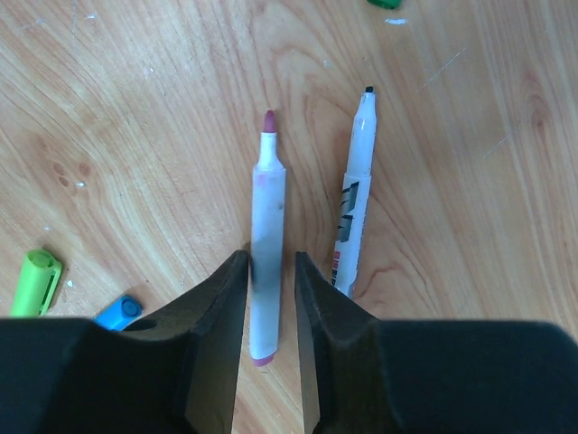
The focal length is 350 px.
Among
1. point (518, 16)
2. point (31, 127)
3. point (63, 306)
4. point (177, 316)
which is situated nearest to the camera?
point (177, 316)

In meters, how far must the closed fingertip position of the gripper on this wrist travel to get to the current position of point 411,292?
0.063

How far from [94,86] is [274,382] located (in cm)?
15.7

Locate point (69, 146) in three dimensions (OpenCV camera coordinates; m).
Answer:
(-0.086, -0.027, 0.138)

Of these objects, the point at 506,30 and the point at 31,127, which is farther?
the point at 31,127

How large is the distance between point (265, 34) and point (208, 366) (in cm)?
10.4

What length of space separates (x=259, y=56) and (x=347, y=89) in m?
0.033

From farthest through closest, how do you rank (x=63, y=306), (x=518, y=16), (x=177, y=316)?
(x=63, y=306)
(x=518, y=16)
(x=177, y=316)

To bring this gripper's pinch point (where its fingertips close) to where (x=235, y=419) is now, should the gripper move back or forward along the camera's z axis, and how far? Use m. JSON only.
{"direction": "forward", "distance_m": 0.042}

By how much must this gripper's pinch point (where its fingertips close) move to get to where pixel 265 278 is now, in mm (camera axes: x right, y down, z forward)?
(-2, 7, -3)

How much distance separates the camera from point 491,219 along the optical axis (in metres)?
0.139

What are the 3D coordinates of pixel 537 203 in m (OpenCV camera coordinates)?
(0.098, -0.004, 0.136)

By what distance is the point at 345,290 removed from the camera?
0.144 m

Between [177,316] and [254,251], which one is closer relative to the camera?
[177,316]

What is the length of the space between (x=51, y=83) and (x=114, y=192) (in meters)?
0.045

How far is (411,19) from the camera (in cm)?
11.5

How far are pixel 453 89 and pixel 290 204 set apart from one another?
72 millimetres

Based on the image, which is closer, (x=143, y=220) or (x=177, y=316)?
(x=177, y=316)

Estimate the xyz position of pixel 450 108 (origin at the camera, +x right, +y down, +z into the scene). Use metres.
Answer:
(0.059, -0.038, 0.125)

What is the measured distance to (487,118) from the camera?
0.125 m

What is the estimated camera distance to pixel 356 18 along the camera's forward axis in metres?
0.116

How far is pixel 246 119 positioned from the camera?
0.427 feet

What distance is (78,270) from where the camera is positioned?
160 mm

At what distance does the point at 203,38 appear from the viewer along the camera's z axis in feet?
0.396

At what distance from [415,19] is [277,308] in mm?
122

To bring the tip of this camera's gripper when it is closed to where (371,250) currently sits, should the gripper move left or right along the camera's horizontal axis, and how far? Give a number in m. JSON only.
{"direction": "right", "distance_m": 0.042}

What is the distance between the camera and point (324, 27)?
0.385ft
